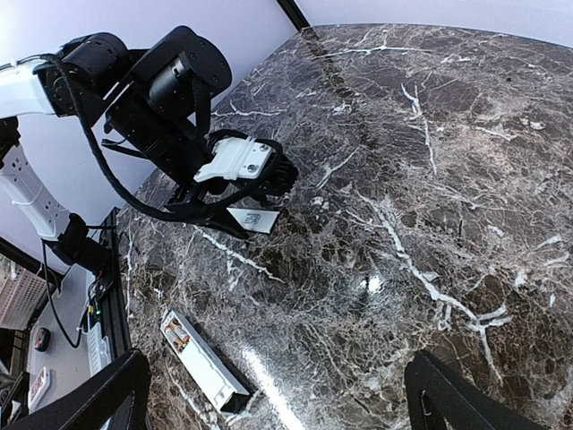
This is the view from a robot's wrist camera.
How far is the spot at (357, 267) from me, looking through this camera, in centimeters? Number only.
26.9

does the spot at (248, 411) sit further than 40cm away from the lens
no

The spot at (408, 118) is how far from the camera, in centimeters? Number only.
33.0

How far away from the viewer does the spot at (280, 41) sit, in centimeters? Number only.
75.8

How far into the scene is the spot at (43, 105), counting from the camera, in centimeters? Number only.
22.6

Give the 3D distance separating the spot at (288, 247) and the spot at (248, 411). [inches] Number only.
6.8

